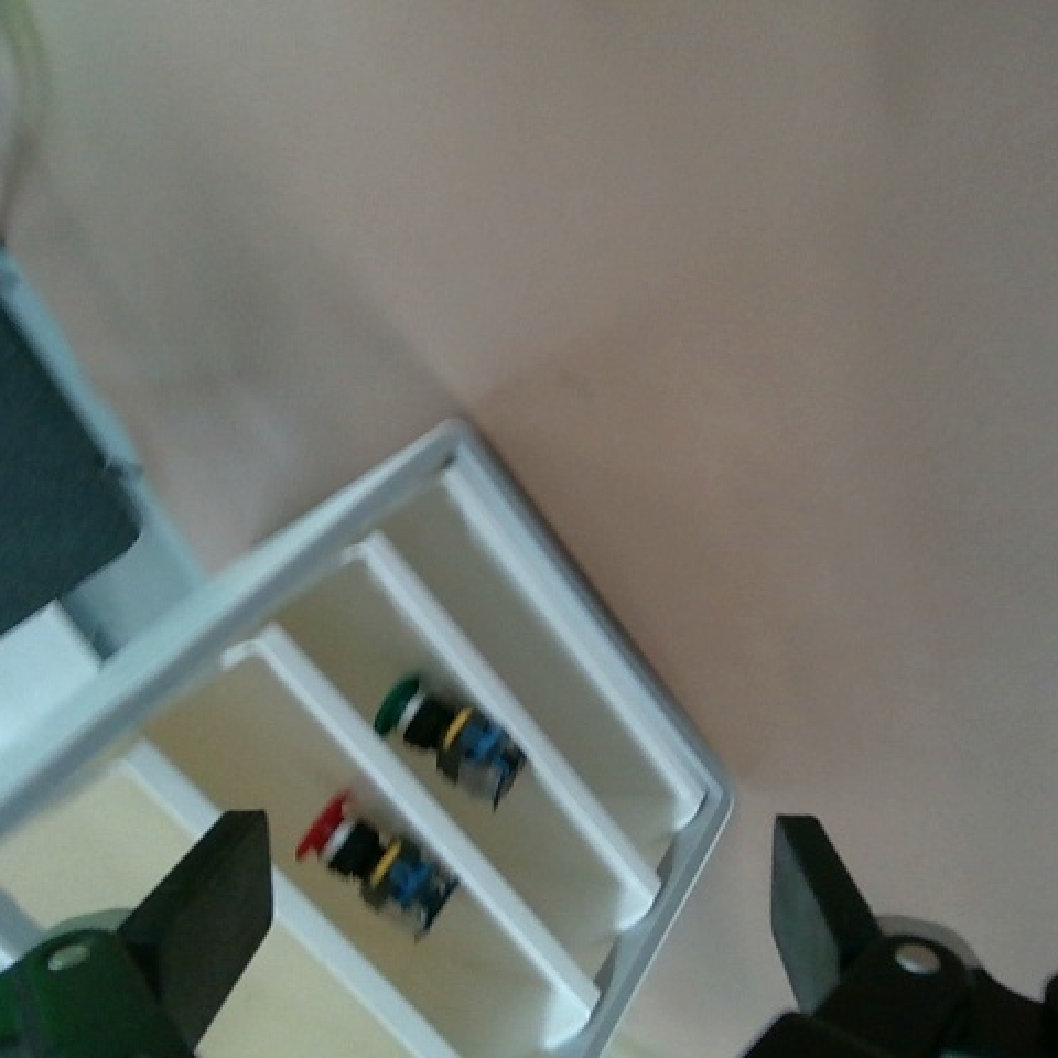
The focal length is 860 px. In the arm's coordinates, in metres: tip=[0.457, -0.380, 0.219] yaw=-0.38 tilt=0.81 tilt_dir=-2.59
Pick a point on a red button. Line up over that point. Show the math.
Red button: at (373, 862)
Going straight down, the gripper lands at: (874, 356)
Offset right in the image ≈ -0.146 m
Offset up in the image ≈ -0.235 m
Image right, in the arm's axes = (cos(yaw), sin(yaw)) = (cos(-0.38), sin(-0.38)) = (0.929, -0.371)
Image up, in the arm's axes = (-sin(yaw), cos(yaw)) = (0.371, 0.929)
Move = offset right * image right + offset up * image up = -0.146 * (0.929, -0.371) + (-0.235) * (0.371, 0.929) = (-0.223, -0.164) m
New position = tip + move = (0.457, -0.380) + (-0.223, -0.164) = (0.234, -0.544) m
Distance to move = sqrt((-0.223)^2 + (-0.164)^2) = 0.277 m
Lined up already (within 0.02 m)? 0.277 >= 0.02, so no
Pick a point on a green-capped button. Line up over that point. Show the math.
Green-capped button: at (448, 741)
Going straight down, the gripper lands at: (874, 356)
Offset right in the image ≈ -0.143 m
Offset up in the image ≈ -0.207 m
Image right, in the arm's axes = (cos(yaw), sin(yaw)) = (cos(-0.38), sin(-0.38)) = (0.929, -0.371)
Image up, in the arm's axes = (-sin(yaw), cos(yaw)) = (0.371, 0.929)
Move = offset right * image right + offset up * image up = -0.143 * (0.929, -0.371) + (-0.207) * (0.371, 0.929) = (-0.210, -0.139) m
New position = tip + move = (0.457, -0.380) + (-0.210, -0.139) = (0.247, -0.519) m
Distance to move = sqrt((-0.210)^2 + (-0.139)^2) = 0.252 m
Lined up already (within 0.02 m)? 0.252 >= 0.02, so no
